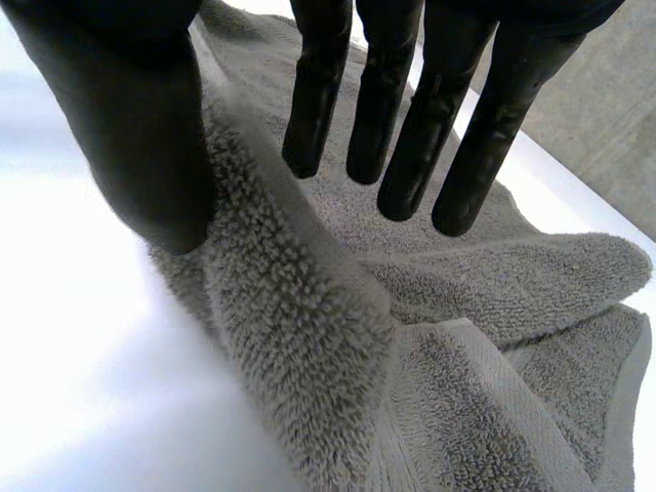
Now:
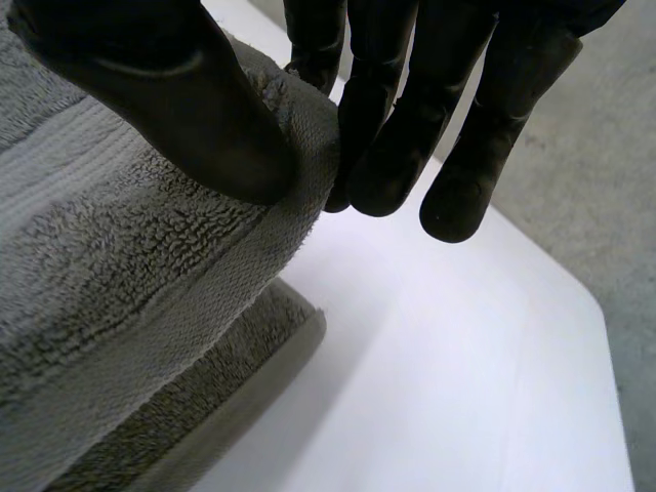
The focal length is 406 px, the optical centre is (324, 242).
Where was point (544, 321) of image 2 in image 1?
out of view
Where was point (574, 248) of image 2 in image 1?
out of view
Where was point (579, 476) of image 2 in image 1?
out of view
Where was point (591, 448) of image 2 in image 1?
out of view
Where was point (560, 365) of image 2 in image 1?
out of view
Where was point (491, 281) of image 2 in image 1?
out of view
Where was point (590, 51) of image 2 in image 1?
out of view
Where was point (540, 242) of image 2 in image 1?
out of view
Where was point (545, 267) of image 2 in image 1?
out of view
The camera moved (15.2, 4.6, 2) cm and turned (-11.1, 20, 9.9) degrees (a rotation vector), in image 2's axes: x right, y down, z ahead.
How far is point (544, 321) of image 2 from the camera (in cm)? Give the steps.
Match in image 1: out of view, so can't triangulate
Estimated depth ≈ 45.8 cm
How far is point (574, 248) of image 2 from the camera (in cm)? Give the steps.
Match in image 1: out of view, so can't triangulate
Estimated depth ≈ 59.3 cm
